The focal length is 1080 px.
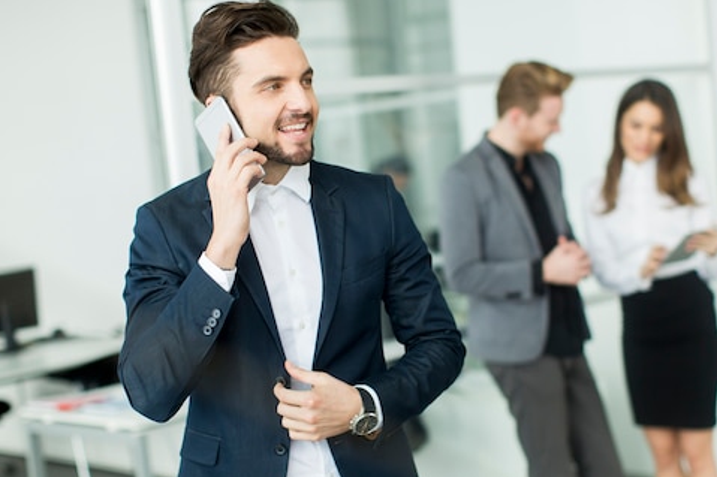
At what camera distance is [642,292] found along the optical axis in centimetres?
381

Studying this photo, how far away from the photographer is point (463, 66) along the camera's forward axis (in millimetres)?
3837

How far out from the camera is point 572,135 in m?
4.22

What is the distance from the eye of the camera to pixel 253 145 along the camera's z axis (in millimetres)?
1515

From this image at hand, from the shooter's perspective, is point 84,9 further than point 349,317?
Yes

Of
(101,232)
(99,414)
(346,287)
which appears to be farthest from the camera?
(101,232)

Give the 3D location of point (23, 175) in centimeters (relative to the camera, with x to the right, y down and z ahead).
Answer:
(-141, -26, 459)

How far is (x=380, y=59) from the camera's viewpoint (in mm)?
3636

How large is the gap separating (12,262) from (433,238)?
2.70m

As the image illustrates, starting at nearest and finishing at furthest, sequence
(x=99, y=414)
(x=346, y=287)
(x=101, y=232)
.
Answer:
(x=346, y=287), (x=99, y=414), (x=101, y=232)

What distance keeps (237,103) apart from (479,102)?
237 cm

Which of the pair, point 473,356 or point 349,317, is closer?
point 349,317

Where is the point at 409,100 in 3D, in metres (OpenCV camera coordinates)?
(0.17, -0.47, 3.68)

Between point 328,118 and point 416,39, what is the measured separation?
51cm

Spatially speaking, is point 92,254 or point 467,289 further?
point 92,254

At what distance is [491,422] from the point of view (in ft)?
12.8

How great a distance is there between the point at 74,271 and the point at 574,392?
3.15m

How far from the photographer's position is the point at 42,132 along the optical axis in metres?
4.79

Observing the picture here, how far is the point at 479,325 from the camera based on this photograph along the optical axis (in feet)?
11.6

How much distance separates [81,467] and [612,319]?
2.63 m

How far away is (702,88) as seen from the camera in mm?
4813

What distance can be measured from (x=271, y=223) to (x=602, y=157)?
285 centimetres

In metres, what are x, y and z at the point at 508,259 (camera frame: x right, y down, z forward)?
(0.48, 0.07, 3.45)
